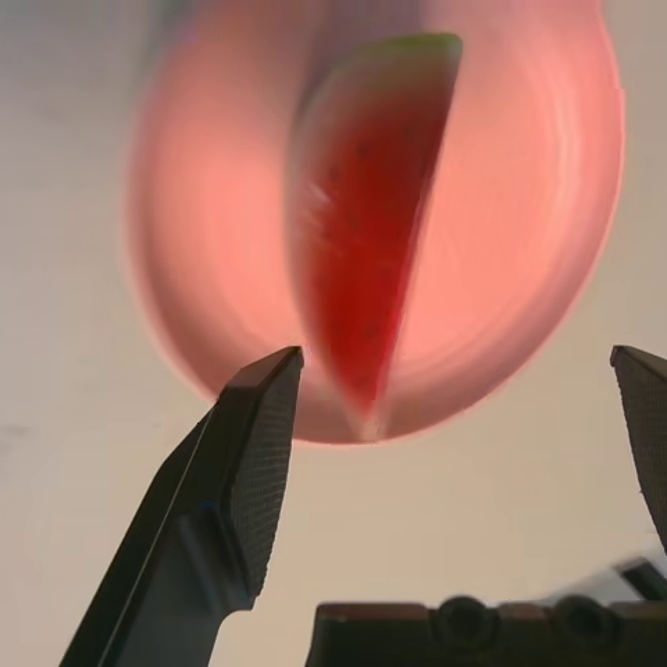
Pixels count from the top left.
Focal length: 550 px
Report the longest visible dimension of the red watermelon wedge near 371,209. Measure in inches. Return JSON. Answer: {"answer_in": 4.8}
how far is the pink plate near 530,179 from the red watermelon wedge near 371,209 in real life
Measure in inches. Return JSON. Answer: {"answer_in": 2.9}
